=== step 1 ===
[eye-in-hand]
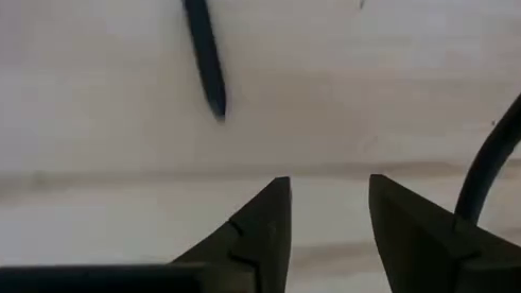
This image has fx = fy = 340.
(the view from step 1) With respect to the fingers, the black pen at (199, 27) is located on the left.
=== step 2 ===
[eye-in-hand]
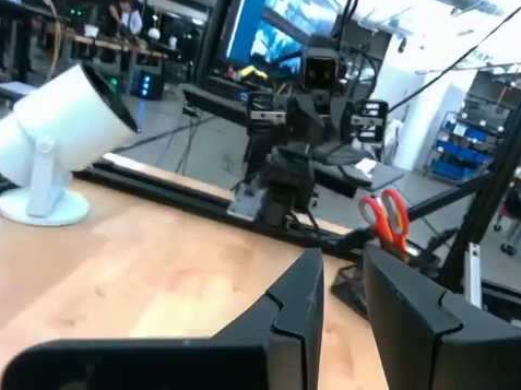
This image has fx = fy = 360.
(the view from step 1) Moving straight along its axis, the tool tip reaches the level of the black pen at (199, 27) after 60 mm.
